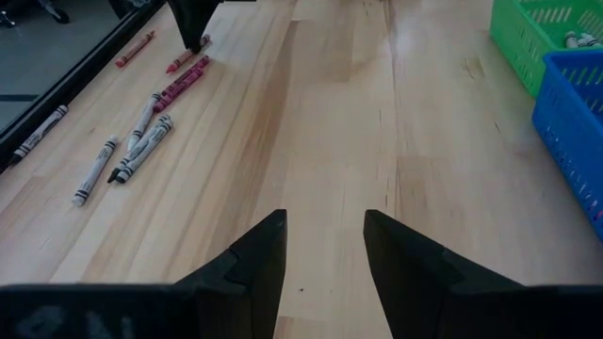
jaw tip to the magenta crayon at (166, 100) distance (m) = 0.30
